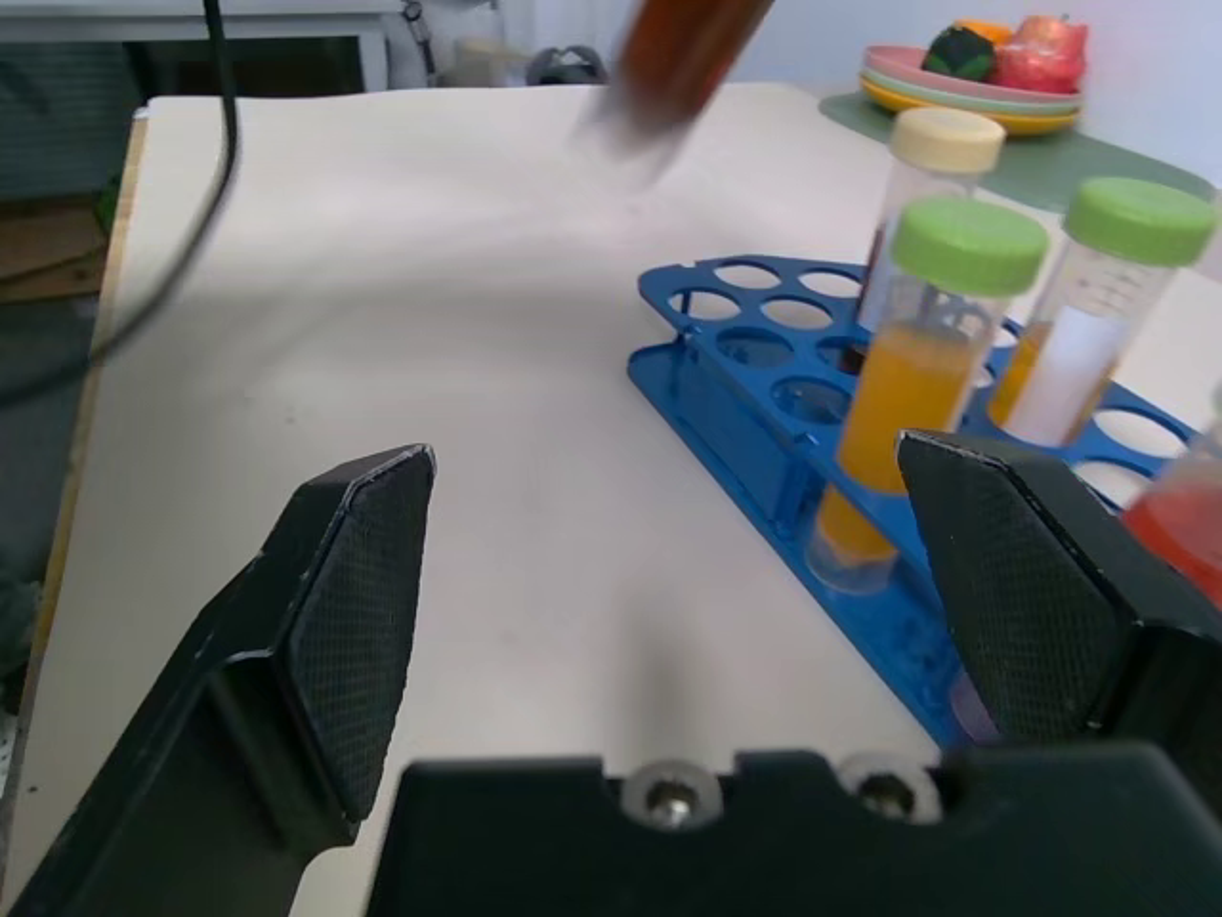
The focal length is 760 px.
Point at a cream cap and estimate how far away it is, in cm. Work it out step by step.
Location: (951, 142)
Endpoints: (895, 130), (1000, 151)
Apparent size = sqrt((1000 - 895)^2 + (151 - 130)^2) = 107 px
Real size ≈ 3.5 cm
Depth = focal length * real size / apparent size = 760 * 3.5 / 107 = 24.9 cm
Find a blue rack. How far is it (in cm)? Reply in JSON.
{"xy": [753, 390], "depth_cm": 24.2}
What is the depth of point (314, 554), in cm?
6.8
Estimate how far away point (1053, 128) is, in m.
0.659
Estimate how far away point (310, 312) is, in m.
0.346
